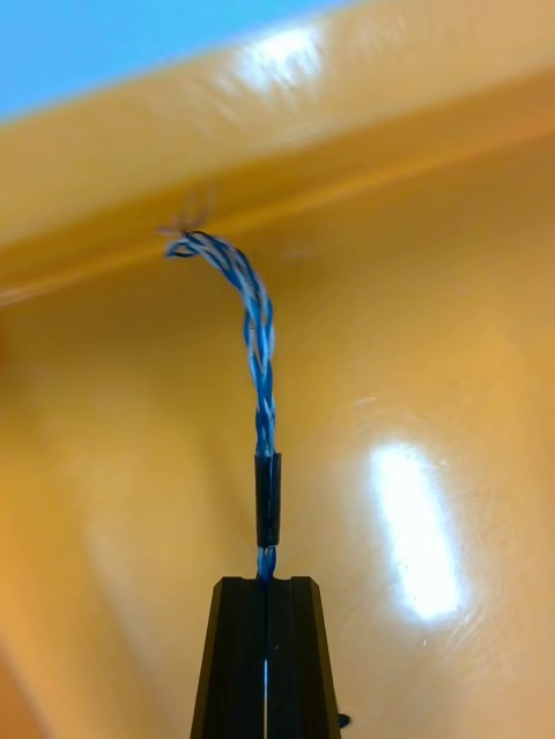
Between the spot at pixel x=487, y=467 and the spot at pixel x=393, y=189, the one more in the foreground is the spot at pixel x=393, y=189.
